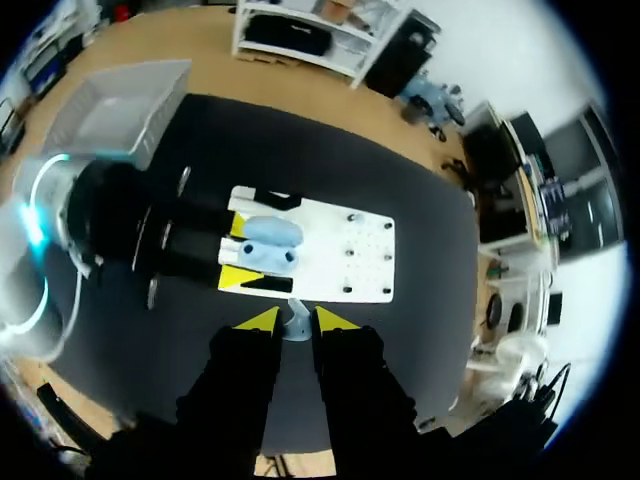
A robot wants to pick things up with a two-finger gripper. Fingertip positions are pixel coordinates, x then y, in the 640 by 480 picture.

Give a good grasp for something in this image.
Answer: [[273, 216], [277, 191]]

